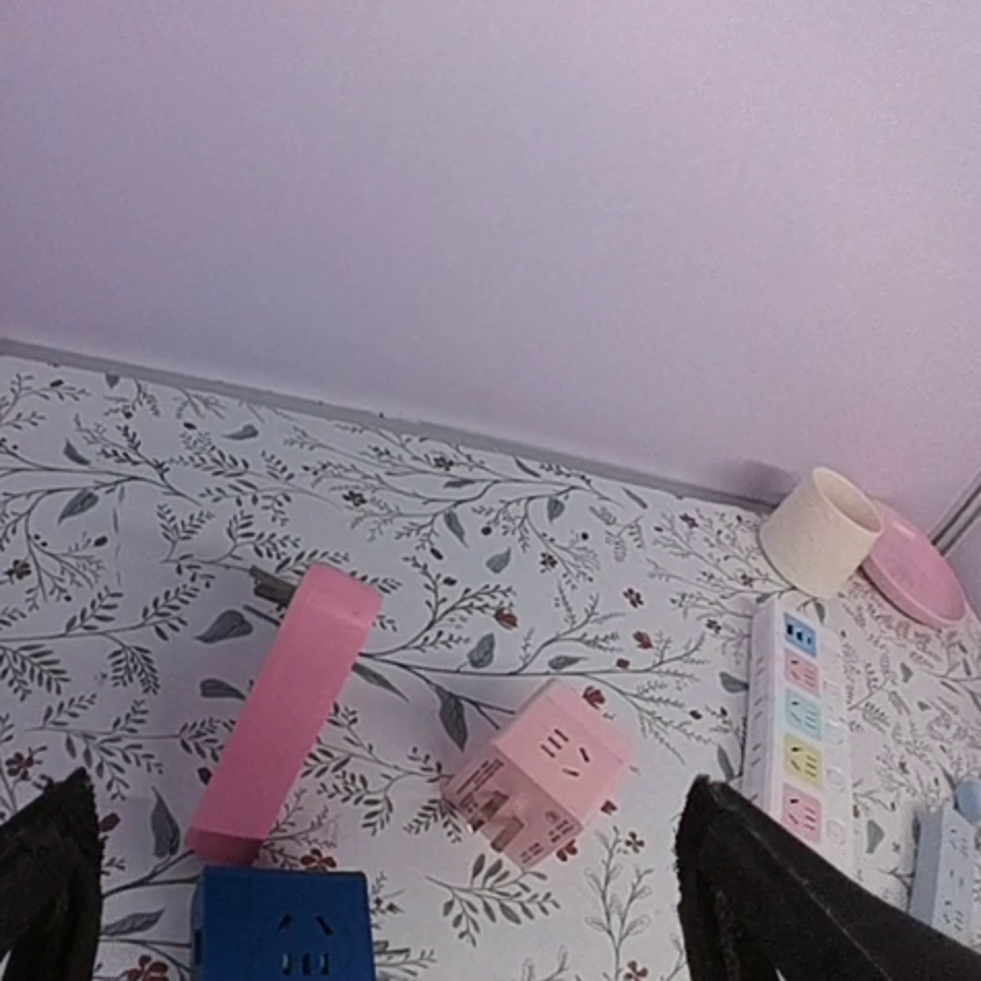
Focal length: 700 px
distance, fingertips to the pink adapter located at 544,775: 21.3 cm
